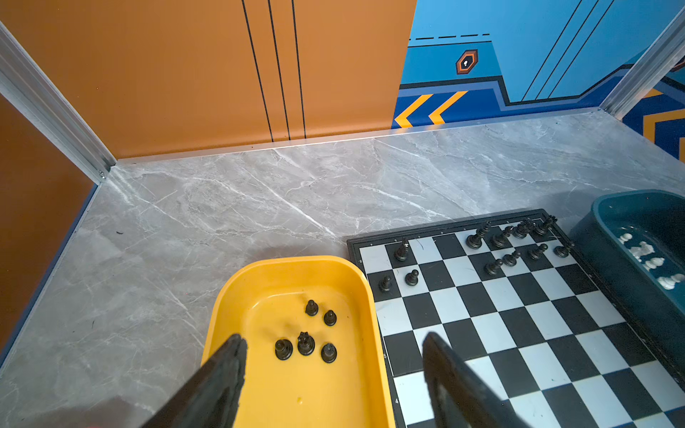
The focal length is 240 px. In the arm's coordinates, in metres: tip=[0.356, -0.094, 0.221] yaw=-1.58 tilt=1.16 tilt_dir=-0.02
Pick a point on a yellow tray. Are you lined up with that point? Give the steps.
Yellow tray: pixel (300, 391)
Where the gripper would land if lowered straight down: (327, 397)
Error right in the picture: about -0.028 m
Error up in the picture: about 0.005 m
Picture right, in the arm's axes = (cos(yaw), sin(yaw)) = (cos(-1.58), sin(-1.58)) = (-0.009, -1.000)
Picture up, in the arm's axes = (-sin(yaw), cos(yaw)) = (1.000, -0.009)
Move = error right * picture right + error up * picture up = -0.028 * (-0.009, -1.000) + 0.005 * (1.000, -0.009) = (0.005, 0.028) m
Target = tip + move = (0.356, -0.094) + (0.005, 0.028) = (0.361, -0.066) m
Length of the move = sqrt(0.005^2 + 0.028^2) = 0.028 m
Lined up (within 0.02 m)? 0.028 >= 0.02, so no
